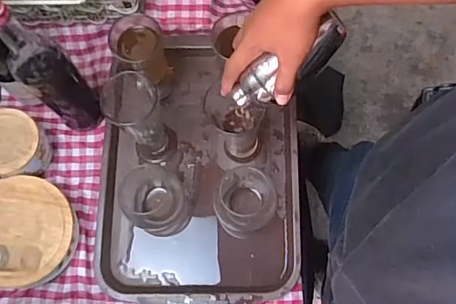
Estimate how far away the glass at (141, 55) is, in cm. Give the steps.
Edges: (140, 13), (162, 99)
Real span ≈ 13.3 cm
Span in the image = √((162 - 140)² + (99 - 13)²) = 89 px
Focal length ≈ 460 px
Distance from the camera = focal length × real span / span in the image = 460 × 13.3 / 89 = 68.7 cm
